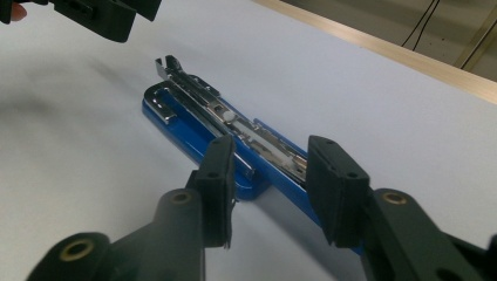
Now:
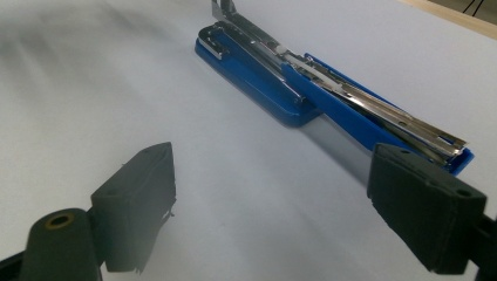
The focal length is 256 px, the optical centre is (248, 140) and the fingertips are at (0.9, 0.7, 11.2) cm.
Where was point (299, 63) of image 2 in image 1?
[248, 132]
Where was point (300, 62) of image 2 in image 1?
[249, 130]
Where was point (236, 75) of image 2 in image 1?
[184, 142]
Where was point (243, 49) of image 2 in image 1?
[190, 113]
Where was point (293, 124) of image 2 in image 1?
[247, 197]
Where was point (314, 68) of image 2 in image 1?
[263, 137]
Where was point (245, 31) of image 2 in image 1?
[192, 93]
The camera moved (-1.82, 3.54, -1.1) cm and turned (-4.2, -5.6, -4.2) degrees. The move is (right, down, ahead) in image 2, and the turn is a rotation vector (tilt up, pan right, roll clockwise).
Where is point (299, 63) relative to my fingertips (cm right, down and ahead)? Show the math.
In image 1: (248, 132)
Lens distortion: small
With the camera's turn undone = (248, 132) rotated by (4.2, 5.6, 4.2) degrees = (274, 114)
Disparity in y = 114 - 63 = 51 px
Pixels from centre = 114 - 140 = -26 px
Depth = (focal length × move down - pixels from centre × move ahead) / disparity = (256 × 3.54 - (-26) × (-1.1)) / 51 = (906.24 - 28.6) / 51 = 877.64 / 51 = 17.2 cm
Right of the camera = (x - centre x) × depth / focal length = (299 - 248) × 17.2 / 256 = 3.4 cm
Down from the camera = (y - centre y) × depth / focal length = (63 - 140) × 17.2 / 256 = -5.2 cm
Offset = (right, down, depth) - fingertips = (3.4, -5.2, 17.2) - (0.9, 0.7, 11.2) = (2.5, -5.9, 6.0) cm
Between the fingers? no
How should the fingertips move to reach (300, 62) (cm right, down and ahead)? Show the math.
In image 1: (249, 130)
Lens distortion: small
With the camera's turn undone = (249, 130) rotated by (4.2, 5.6, 4.2) degrees = (276, 112)
Disparity in y = 112 - 62 = 50 px
Pixels from centre = 112 - 140 = -28 px
Depth = (focal length × move down - pixels from centre × move ahead) / disparity = (256 × 3.54 - (-28) × (-1.1)) / 50 = (906.24 - 30.8) / 50 = 875.44 / 50 = 17.5 cm
Right of the camera = (x - centre x) × depth / focal length = (300 - 248) × 17.5 / 256 = 3.6 cm
Down from the camera = (y - centre y) × depth / focal length = (62 - 140) × 17.5 / 256 = -5.3 cm
Offset = (right, down, depth) - fingertips = (3.6, -5.3, 17.5) - (0.9, 0.7, 11.2) = (2.7, -6.0, 6.3) cm
Between the fingers? no
